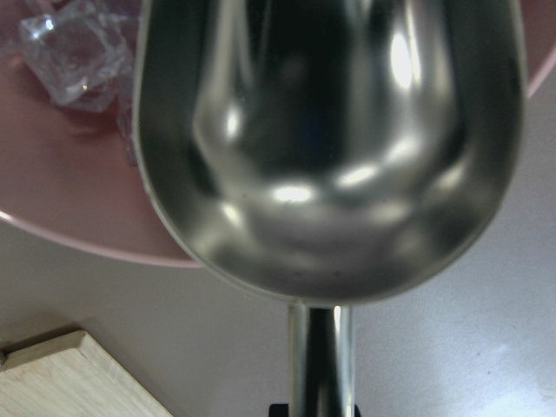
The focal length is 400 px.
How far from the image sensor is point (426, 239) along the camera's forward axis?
114 millimetres

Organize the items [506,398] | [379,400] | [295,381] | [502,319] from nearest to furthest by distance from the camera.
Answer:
[295,381] → [502,319] → [379,400] → [506,398]

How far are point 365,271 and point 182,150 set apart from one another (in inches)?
2.37

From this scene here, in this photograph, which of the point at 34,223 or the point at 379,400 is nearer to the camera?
the point at 34,223

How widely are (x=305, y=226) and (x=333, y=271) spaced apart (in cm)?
1.5

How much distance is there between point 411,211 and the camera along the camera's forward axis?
11.5 centimetres

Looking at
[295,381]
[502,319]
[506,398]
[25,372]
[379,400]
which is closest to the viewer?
[295,381]

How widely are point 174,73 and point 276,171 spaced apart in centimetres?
3.8

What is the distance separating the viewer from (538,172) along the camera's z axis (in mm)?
249

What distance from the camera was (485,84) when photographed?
108 mm

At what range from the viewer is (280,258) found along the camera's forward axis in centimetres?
11.2

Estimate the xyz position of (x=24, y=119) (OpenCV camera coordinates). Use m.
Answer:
(-0.089, -0.031, 0.141)

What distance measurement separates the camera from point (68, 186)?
137 millimetres

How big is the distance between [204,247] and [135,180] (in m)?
0.052

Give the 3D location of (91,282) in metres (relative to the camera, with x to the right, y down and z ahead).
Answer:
(-0.120, 0.049, 0.258)

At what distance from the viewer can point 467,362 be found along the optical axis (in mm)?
351

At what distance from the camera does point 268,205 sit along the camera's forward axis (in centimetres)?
11.4

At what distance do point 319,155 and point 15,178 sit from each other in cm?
9.6

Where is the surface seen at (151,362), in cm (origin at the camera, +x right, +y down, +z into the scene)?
(-9.7, 11.8, 30.6)

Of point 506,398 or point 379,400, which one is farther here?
point 506,398

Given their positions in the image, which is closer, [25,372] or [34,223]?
[34,223]

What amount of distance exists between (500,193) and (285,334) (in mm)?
224

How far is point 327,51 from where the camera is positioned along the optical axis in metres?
0.111
